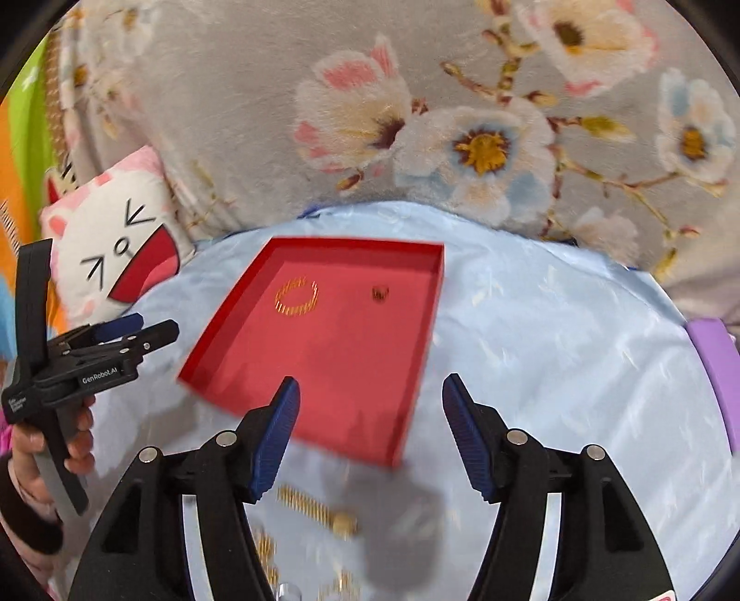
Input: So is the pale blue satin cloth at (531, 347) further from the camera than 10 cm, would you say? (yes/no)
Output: Yes
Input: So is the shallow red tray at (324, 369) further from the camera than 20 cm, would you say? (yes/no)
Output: Yes
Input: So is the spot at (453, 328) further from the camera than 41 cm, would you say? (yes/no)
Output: No
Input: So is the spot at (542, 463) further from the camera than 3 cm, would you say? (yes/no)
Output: Yes
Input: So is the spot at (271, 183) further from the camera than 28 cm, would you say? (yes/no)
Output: Yes
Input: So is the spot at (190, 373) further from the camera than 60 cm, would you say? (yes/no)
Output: No
